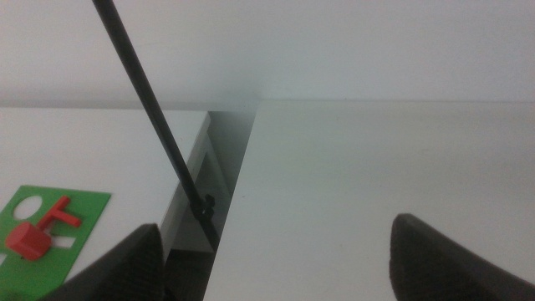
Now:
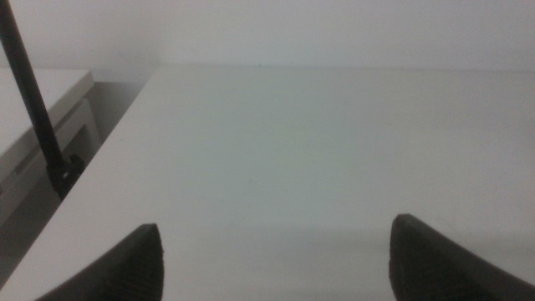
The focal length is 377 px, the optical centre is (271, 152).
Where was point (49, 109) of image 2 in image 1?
[187, 160]
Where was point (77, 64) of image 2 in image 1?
[195, 100]
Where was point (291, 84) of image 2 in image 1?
[378, 126]
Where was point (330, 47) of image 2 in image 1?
[417, 86]
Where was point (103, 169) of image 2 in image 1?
[237, 230]
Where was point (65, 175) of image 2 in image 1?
[203, 212]
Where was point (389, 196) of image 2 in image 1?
hidden
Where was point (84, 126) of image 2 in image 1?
[206, 155]
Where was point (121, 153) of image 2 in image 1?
[248, 213]
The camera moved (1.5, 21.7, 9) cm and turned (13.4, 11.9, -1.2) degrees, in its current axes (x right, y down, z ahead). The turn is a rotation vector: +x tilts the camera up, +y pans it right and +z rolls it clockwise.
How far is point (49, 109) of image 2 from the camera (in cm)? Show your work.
Match in image 1: (187, 160)
Lens distortion: small
Without the rotation = (187, 160) rotated by (-13.4, -11.9, 1.2) degrees = (93, 252)
Shift in y = 252 - 109 = 143 px
Pixels from centre = 252 - 152 = 100 px
Depth = (focal length · move down - pixels from centre · move ahead) / shift = (377 · 21.7 - 100 · 9) / 143 = (8180.9 - 900) / 143 = 7280.9 / 143 = 50.9 cm
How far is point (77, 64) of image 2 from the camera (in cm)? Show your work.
Match in image 1: (195, 100)
Lens distortion: small
Without the rotation = (195, 100) rotated by (-13.4, -11.9, 1.2) degrees = (109, 186)
Shift in y = 186 - 64 = 122 px
Pixels from centre = 186 - 152 = 34 px
Depth = (focal length · move down - pixels from centre · move ahead) / shift = (377 · 21.7 - 34 · 9) / 122 = (8180.9 - 306) / 122 = 7874.9 / 122 = 64.5 cm
